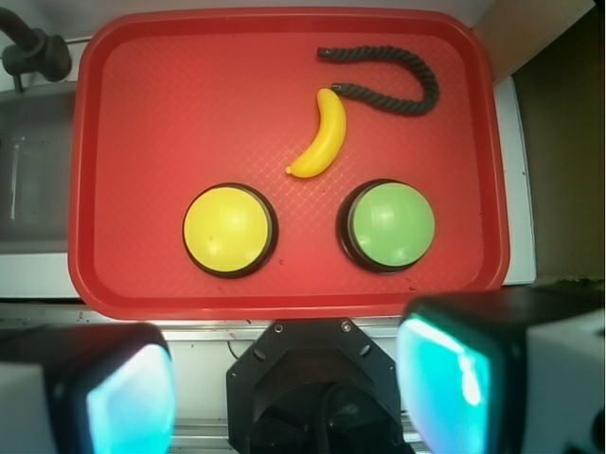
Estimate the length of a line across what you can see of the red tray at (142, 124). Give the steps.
Physical size ≈ 41.6 cm
Opposite edges: (72, 166), (500, 161)
Apparent size = √((500 − 72)² + (166 − 161)²) = 428 px
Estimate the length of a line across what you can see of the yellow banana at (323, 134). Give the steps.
Physical size ≈ 8.3 cm
Opposite edges: (305, 178), (339, 97)
Apparent size = √((339 − 305)² + (178 − 97)²) = 88 px
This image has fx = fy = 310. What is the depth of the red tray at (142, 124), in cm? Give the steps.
Depth = focal length × physical size / apparent size = 310 × 41.6 / 428 = 30.1 cm
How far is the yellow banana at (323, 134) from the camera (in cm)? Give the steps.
Depth = focal length × physical size / apparent size = 310 × 8.3 / 88 = 29.2 cm
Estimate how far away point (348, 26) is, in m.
0.32
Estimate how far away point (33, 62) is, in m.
0.28
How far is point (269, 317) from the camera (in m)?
0.28
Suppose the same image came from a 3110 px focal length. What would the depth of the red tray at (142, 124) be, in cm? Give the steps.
Depth = focal length × physical size / apparent size = 3110 × 41.6 / 428 = 302.3 cm
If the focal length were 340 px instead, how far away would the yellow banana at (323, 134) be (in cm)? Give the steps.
Depth = focal length × physical size / apparent size = 340 × 8.3 / 88 = 32.1 cm
